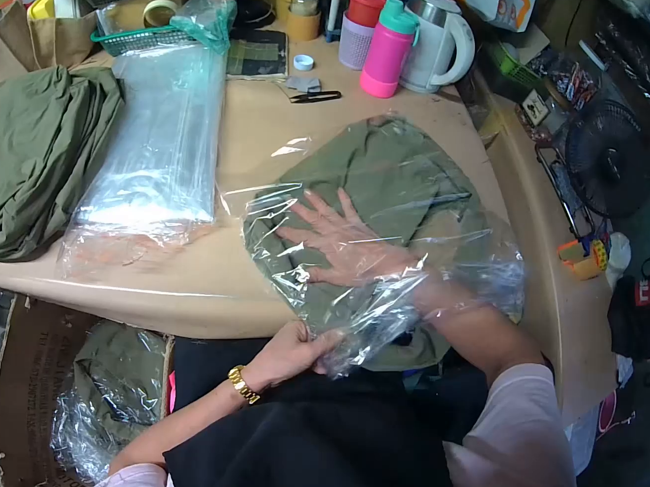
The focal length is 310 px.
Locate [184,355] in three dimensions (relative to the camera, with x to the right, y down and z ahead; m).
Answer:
(-0.212, 0.179, 0.415)

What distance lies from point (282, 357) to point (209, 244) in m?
0.19

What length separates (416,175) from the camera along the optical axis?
1.548ft

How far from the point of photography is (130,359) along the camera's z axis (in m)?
0.70

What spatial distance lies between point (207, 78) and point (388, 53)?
0.34 m

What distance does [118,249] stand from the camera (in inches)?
13.65

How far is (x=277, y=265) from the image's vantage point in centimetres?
37.3

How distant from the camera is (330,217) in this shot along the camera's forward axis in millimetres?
425

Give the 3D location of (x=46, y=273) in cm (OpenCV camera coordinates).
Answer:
(-37.8, 4.8, 28.9)

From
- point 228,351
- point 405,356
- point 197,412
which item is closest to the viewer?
point 197,412

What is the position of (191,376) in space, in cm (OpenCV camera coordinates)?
(-19.5, 20.7, 40.2)

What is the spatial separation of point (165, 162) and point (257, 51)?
1.118 feet

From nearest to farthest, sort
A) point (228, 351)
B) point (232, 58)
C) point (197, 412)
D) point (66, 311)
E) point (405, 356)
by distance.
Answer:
point (197, 412) < point (405, 356) < point (228, 351) < point (232, 58) < point (66, 311)

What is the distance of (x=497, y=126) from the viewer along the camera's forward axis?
0.69 metres

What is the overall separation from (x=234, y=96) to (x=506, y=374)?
1.974ft

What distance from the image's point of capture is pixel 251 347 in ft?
1.36

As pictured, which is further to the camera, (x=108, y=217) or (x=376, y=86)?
(x=376, y=86)

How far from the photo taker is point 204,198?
0.40m

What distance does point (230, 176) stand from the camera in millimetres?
434

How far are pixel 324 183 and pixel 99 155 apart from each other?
0.36 meters

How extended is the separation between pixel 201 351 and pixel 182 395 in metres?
0.08

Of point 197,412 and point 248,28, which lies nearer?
point 197,412
